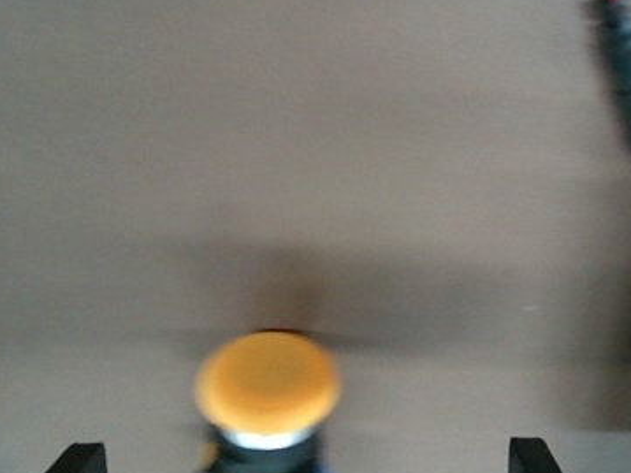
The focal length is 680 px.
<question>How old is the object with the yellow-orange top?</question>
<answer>Can't tell from the photo.</answer>
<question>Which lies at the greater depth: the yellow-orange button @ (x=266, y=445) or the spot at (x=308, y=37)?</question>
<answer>The yellow-orange button @ (x=266, y=445).</answer>
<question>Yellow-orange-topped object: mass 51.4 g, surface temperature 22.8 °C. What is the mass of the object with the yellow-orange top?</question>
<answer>Its mass is given as 51.4 g.</answer>
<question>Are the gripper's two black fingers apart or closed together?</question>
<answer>Apart</answer>
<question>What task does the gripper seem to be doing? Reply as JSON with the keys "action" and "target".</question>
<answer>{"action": "reach toward, perhaps to press or grasp", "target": "object with a rounded yellow-orange top"}</answer>
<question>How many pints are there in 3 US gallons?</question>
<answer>There are 24 US pints in 3 US gallons.</answer>
